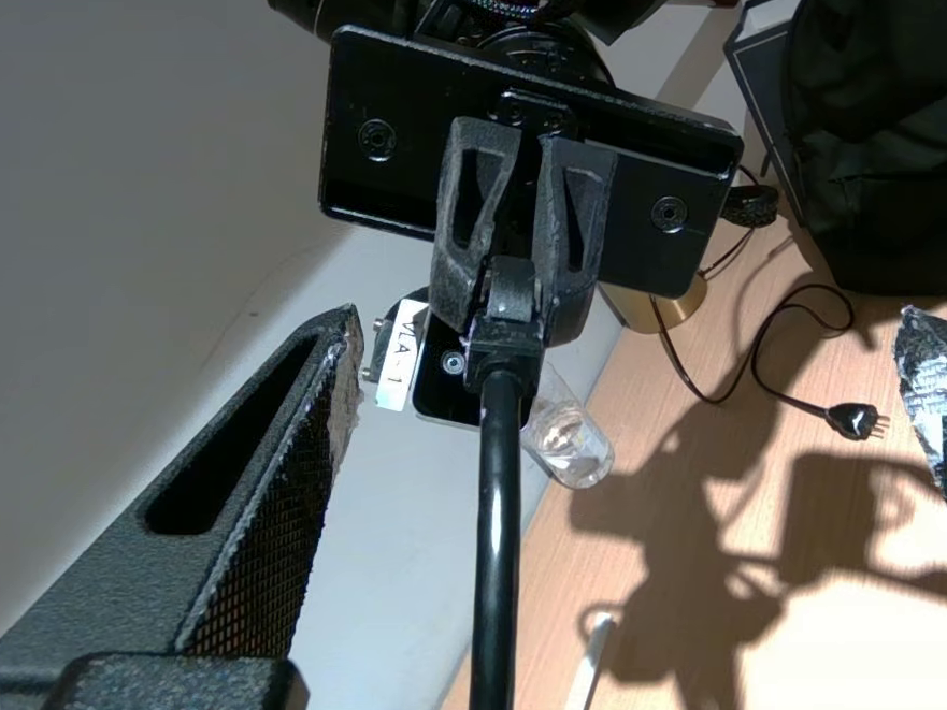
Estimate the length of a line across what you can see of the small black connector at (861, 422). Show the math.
Physical size ≈ 5.3 cm
Endpoints: (827, 422), (888, 422)
Apparent size = 888 - 827 = 61 px
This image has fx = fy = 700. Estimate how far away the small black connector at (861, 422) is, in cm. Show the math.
Distance = focal length × physical size / apparent size = 700 × 5.3 / 61 = 60.8 cm
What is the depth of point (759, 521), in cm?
62.2
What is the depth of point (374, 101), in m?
0.19
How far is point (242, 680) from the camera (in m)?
0.06
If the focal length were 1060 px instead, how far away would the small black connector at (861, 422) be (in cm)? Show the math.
Distance = focal length × physical size / apparent size = 1060 × 5.3 / 61 = 92.1 cm
